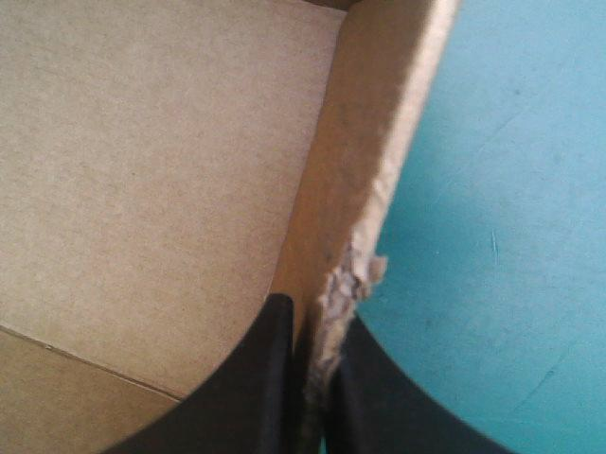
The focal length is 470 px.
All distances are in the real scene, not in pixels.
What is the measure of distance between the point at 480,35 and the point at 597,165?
0.203ft

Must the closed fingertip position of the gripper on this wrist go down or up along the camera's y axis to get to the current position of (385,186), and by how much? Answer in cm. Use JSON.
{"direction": "up", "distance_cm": 3.5}

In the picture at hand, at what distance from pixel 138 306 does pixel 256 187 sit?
75mm

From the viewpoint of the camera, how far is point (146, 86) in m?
0.188

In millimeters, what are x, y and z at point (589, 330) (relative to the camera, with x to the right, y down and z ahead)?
(107, 47, 176)

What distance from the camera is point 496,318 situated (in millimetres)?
182

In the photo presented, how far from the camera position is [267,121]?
181 millimetres

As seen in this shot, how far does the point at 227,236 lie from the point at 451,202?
0.089 m

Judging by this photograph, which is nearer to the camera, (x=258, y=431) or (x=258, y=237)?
(x=258, y=431)

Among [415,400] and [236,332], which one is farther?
[236,332]

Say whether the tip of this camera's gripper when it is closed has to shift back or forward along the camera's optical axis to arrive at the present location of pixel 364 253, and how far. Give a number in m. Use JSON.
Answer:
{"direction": "back", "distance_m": 0.037}

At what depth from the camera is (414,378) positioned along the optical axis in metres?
0.192

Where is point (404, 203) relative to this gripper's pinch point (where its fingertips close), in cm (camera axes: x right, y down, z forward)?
(3.9, -3.3, 6.0)

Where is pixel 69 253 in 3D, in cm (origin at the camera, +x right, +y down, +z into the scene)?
(-10.1, 2.1, 20.5)

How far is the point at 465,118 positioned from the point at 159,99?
118 mm

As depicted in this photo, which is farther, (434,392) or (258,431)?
(434,392)

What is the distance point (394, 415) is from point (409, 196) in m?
0.121

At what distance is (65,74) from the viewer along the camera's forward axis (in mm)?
193

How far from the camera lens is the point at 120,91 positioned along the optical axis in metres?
0.190

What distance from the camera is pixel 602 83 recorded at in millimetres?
163

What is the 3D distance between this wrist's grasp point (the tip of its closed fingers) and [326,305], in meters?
0.037

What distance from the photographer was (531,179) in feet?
0.564

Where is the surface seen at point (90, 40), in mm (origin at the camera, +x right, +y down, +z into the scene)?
(-85, -66, 190)

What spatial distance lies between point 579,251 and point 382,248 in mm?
71

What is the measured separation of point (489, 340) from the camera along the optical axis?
0.184 meters
